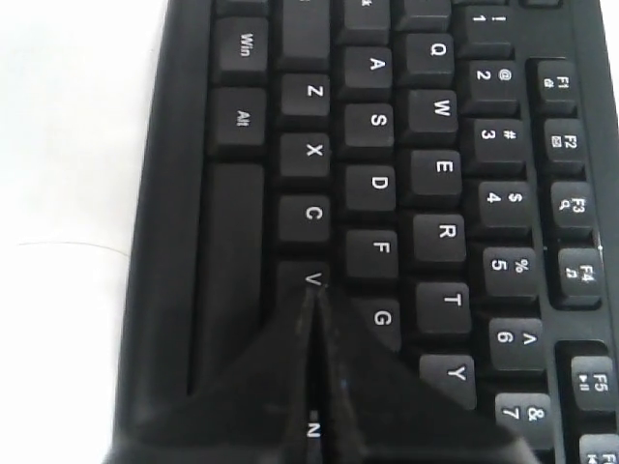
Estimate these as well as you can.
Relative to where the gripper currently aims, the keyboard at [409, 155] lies 2.8 centimetres right and 4.2 centimetres up.
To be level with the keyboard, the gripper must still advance 3.2 centimetres.
